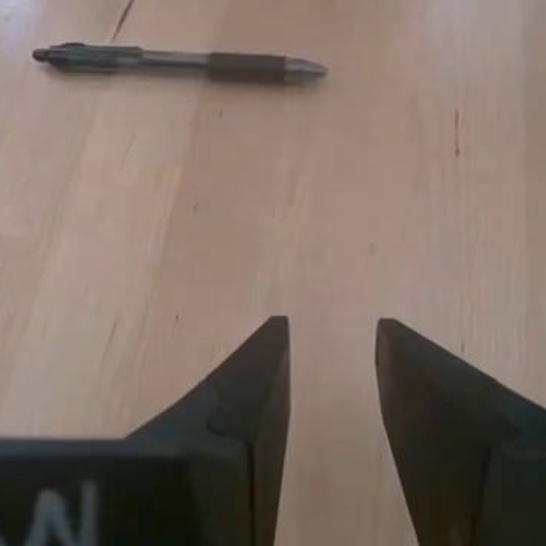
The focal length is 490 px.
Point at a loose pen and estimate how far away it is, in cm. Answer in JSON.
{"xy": [178, 61], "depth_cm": 22.8}
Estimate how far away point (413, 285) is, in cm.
18.4
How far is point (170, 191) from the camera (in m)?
0.208
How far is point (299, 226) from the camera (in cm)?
19.7
